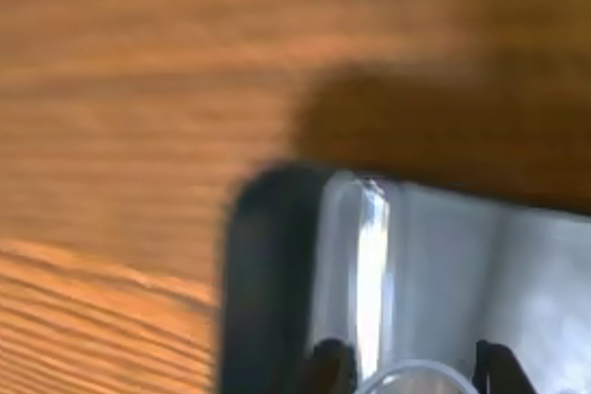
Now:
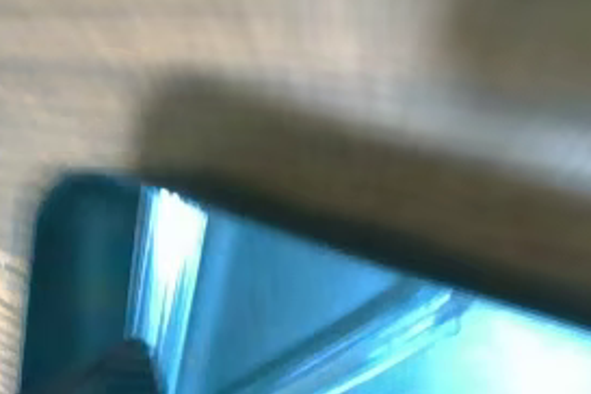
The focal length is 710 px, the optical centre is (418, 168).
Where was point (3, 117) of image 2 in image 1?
[143, 135]
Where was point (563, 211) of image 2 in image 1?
out of view
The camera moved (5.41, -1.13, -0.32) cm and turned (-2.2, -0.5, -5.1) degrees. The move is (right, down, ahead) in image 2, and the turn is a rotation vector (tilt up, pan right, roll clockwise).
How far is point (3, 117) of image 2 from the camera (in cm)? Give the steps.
Match in image 1: (143, 135)
Lens distortion: small
Corrected for the turn = (143, 135) rotated by (2.2, 0.5, 5.1) degrees = (154, 84)
Shift in x = 154 − 3 = 151 px
Pixels from centre = 154 − 418 = -264 px
Depth = (focal length × move right − pixels from centre × move ahead) / shift = (710 × 5.41 − (-264) × (-0.32)) / 151 = (3841.1 − 84.48) / 151 = 3756.62 / 151 = 24.9 cm
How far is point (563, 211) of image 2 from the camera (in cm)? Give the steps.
Match in image 1: out of view, so can't triangulate
Depth by eye ≈ 18.9 cm
